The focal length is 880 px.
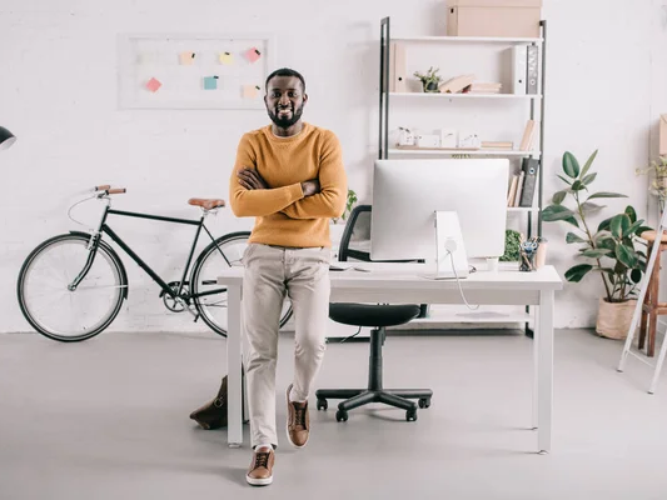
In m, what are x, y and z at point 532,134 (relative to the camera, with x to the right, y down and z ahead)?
(1.18, -0.69, 5.24)

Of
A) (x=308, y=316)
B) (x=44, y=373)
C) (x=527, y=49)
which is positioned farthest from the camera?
(x=527, y=49)

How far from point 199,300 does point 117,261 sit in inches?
21.3

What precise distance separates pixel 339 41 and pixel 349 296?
2578mm

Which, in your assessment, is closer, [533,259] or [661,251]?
[533,259]

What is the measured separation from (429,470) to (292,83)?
4.61 ft

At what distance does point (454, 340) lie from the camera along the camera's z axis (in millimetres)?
5238

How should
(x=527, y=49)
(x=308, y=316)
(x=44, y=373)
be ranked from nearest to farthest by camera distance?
(x=308, y=316) → (x=44, y=373) → (x=527, y=49)

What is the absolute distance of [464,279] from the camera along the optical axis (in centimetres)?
316

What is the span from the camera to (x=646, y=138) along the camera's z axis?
5.51 meters

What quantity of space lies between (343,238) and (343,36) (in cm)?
187

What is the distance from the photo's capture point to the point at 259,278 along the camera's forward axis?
3.00 meters

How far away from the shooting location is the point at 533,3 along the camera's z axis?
5.22 meters

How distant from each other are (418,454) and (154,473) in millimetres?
935

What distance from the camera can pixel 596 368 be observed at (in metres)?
4.53

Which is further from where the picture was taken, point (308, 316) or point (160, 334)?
point (160, 334)

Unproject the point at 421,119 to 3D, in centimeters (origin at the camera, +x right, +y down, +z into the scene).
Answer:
(54, -80, 542)

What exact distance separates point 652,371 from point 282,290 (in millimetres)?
2323

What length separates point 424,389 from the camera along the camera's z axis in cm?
380

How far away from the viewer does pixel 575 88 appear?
18.0 feet

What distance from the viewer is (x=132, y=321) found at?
5.45 m

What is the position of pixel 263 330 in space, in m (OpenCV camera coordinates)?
(-0.24, 0.27, 2.98)
